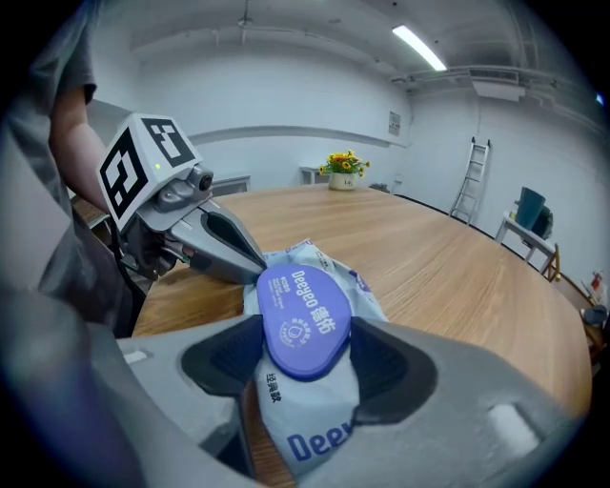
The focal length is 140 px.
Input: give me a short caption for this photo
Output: two grippers working at a wooden table
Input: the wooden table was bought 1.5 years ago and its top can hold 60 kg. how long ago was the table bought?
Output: 1.5 years ago
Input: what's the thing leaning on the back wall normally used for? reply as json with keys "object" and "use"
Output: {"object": "ladder", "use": "climbing up to reach high places"}
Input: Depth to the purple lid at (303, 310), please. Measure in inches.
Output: 3.9 in
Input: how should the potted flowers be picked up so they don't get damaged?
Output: by the pot, keeping it upright
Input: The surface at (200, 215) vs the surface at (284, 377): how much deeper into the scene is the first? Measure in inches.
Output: 2.0 in
